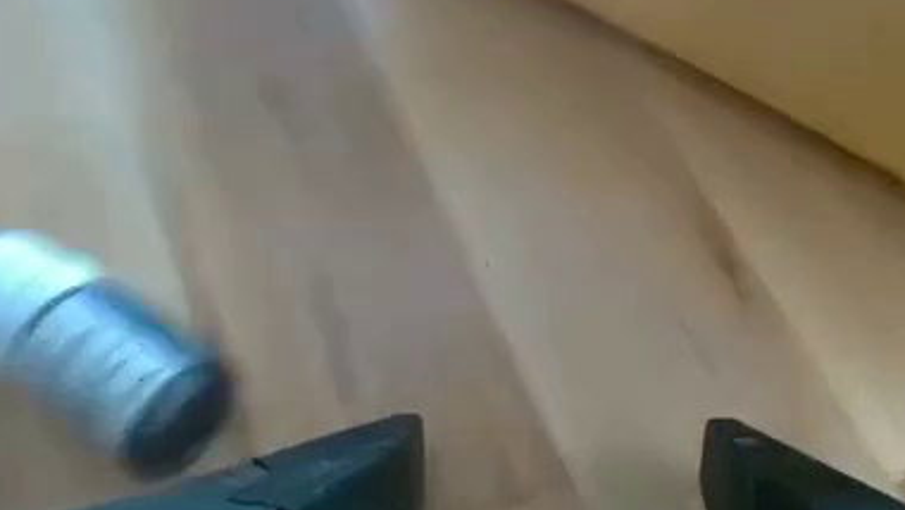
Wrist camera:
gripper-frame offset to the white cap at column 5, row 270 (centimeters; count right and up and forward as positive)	(-8, +2, +1)
